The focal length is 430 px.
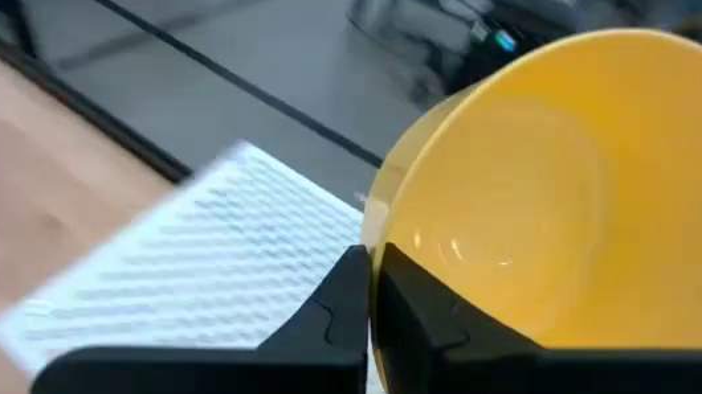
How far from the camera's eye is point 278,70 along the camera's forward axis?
2.171 meters

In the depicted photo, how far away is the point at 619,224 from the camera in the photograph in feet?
0.499

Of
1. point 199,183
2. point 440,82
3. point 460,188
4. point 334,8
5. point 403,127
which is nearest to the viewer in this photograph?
point 460,188

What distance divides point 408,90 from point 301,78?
0.575 m

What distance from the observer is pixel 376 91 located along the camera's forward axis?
87.36 inches

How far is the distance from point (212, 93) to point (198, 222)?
1792 mm

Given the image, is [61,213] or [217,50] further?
[217,50]

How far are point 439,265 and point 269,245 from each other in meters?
0.180

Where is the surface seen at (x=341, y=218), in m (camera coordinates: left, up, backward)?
(0.008, -0.017, -0.333)

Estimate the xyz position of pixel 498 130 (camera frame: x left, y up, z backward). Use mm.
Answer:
(-45, 21, -135)

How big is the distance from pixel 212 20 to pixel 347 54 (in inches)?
31.43

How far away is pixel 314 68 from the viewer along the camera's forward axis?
224.7 cm

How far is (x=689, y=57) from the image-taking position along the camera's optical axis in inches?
4.59

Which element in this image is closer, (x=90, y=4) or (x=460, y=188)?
(x=460, y=188)

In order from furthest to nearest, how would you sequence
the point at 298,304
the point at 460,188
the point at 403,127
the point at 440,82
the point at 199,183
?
the point at 440,82
the point at 403,127
the point at 199,183
the point at 298,304
the point at 460,188

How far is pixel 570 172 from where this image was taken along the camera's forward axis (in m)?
0.148

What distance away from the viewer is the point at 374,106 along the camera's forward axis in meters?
2.123

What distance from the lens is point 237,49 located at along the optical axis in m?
2.228

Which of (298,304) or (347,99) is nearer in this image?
(298,304)

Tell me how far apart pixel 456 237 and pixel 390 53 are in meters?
2.527

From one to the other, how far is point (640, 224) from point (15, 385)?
422 millimetres

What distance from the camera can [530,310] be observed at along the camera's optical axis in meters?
0.155

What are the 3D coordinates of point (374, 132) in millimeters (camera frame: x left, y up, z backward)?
(-102, 296, -1985)
